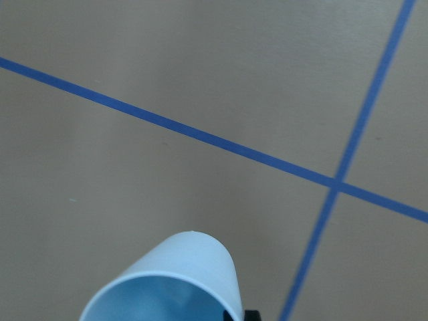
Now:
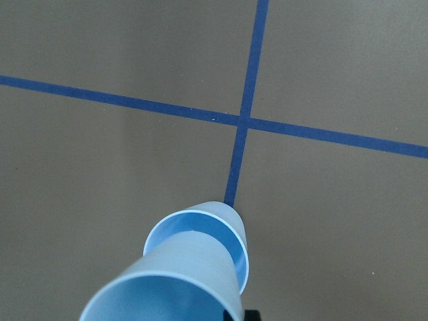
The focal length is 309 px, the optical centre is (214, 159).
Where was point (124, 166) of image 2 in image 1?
out of view
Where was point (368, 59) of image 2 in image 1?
[86, 19]
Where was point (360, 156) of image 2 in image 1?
[73, 100]
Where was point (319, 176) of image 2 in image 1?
[41, 113]
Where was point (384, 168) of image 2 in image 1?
[90, 113]
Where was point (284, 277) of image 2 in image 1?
[8, 194]
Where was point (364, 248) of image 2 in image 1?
[69, 178]
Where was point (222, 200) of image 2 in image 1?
out of view
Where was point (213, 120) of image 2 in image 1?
out of view
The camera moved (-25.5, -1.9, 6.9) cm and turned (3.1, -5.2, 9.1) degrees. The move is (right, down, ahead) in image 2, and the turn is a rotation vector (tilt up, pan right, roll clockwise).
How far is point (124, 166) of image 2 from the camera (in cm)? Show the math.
Match in image 1: out of view, so can't triangulate
Estimated depth ≈ 31.4 cm
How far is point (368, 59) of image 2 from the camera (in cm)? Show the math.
Match in image 1: (86, 19)
Lens distortion: small
Without the rotation = (86, 19) rotated by (-3.1, 5.2, -9.1) degrees = (102, 62)
Shift in x = 102 - 368 = -266 px
Pixels from centre = 102 - 214 = -112 px
Depth = (focal length * move right - pixels from centre * move ahead) / shift = (309 * (-25.5) - (-112) * 6.9) / (-266) = (-7879.5 - (-772.8)) / (-266) = -7106.7 / (-266) = 26.7 cm
